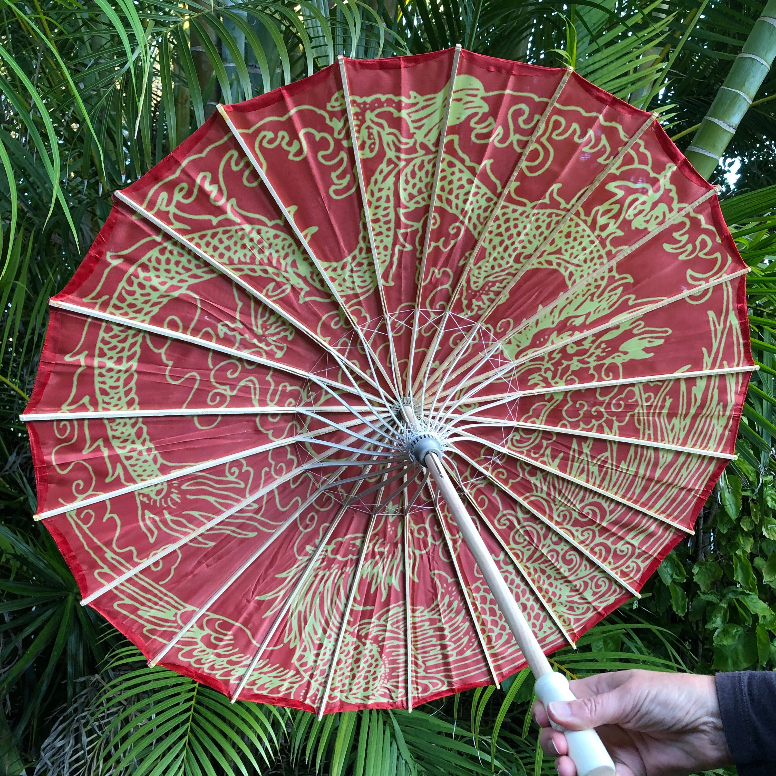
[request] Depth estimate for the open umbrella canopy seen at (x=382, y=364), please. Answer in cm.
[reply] 105.1 cm.
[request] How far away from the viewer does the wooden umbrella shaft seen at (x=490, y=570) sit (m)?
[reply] 0.946 m.
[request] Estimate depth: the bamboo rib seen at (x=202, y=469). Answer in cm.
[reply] 102.3 cm.
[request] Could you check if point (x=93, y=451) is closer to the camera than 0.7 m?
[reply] No.
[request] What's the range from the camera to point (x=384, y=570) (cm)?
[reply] 115.0 cm.
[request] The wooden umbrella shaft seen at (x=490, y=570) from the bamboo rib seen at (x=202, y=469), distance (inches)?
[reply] 11.9 in.
